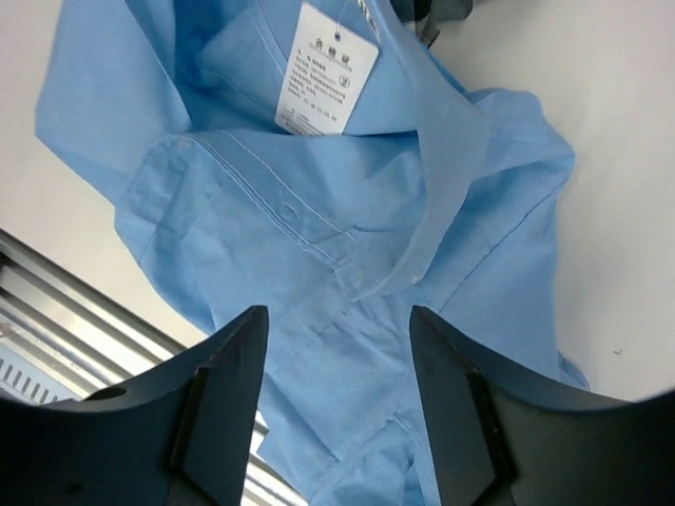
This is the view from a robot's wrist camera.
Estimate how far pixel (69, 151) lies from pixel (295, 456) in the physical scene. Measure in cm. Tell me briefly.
The real-world distance between pixel (295, 456) and pixel (69, 151) is approximately 27.5 cm.
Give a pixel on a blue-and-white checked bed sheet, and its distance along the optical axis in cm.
There isn't a blue-and-white checked bed sheet in this view.
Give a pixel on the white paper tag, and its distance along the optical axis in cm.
(326, 69), 24.5 cm
